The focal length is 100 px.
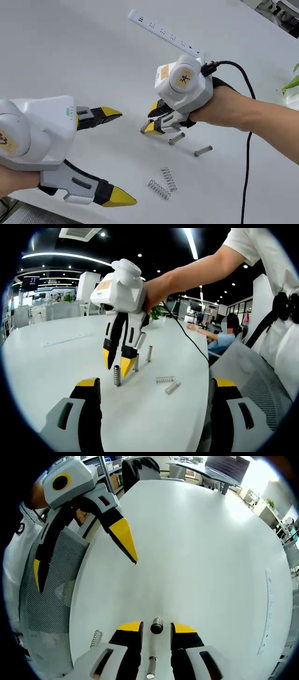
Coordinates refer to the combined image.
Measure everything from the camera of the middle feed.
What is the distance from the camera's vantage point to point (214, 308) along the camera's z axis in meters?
5.431

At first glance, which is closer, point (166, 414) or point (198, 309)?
point (166, 414)

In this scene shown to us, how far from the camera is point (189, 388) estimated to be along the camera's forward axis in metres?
0.237

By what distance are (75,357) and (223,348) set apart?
4.173 feet

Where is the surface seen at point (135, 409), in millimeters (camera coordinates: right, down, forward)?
(-36, 144, 157)

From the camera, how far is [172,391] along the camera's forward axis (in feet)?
0.732

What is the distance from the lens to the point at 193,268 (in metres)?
0.163

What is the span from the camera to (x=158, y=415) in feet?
0.497

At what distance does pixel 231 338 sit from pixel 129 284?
3.972 feet

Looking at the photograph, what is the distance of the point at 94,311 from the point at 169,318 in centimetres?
235.4

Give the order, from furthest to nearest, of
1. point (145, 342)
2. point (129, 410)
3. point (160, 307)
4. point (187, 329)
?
point (187, 329)
point (160, 307)
point (145, 342)
point (129, 410)

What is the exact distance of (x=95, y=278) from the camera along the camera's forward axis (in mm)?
4322

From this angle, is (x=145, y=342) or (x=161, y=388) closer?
(x=161, y=388)

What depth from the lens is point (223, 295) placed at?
4526mm

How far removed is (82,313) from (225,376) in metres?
3.178

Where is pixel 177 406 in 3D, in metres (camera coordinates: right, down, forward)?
(0.052, 0.154, 0.176)

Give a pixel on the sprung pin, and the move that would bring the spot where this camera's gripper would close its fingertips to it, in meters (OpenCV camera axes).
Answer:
[116,376], offset (-0.085, 0.027, 0.079)

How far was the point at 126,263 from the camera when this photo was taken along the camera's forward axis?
0.091 m
